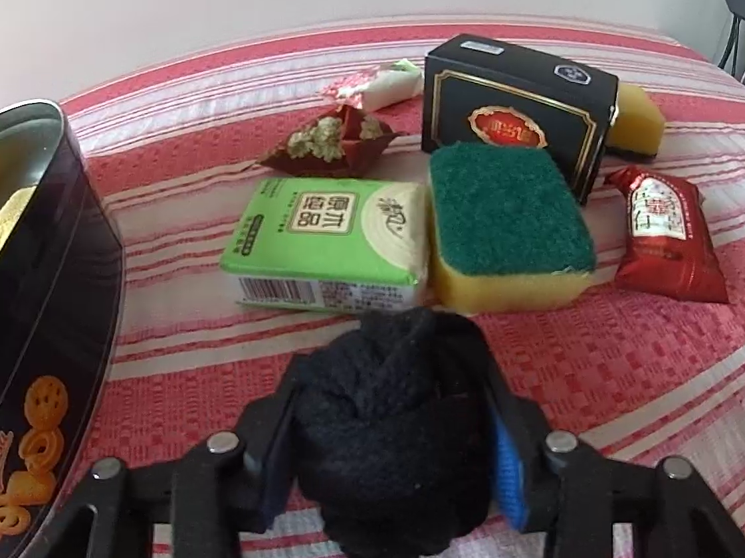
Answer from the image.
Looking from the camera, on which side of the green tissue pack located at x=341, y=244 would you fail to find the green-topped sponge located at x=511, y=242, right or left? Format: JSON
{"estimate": "left"}

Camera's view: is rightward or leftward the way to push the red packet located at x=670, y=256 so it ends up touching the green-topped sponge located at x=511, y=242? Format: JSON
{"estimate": "leftward"}

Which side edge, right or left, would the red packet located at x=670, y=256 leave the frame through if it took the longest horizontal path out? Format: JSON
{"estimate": "left"}

